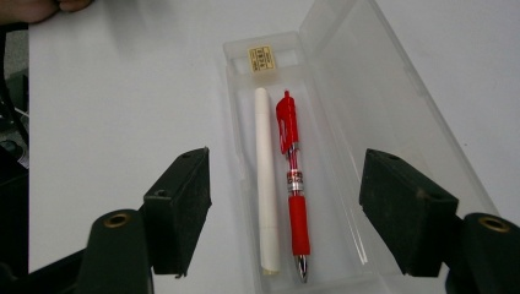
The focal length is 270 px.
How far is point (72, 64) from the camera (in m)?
0.280
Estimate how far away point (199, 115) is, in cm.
23.7
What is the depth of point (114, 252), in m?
0.056
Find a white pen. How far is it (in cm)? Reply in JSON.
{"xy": [267, 217], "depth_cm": 18.6}
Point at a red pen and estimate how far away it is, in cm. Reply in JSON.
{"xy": [286, 108], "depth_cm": 22.0}
